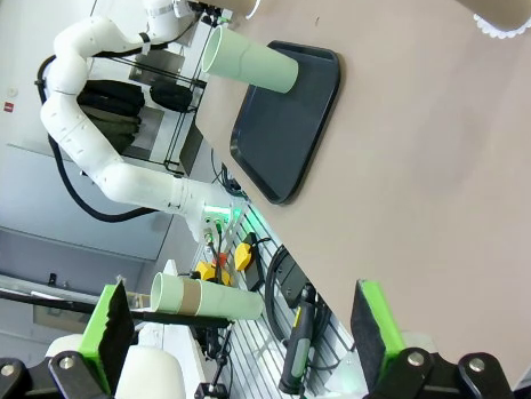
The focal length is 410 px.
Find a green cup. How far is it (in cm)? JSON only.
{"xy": [232, 56], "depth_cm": 66.5}
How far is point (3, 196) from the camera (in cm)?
404.3
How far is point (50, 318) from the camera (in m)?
3.444
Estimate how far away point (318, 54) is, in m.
0.657
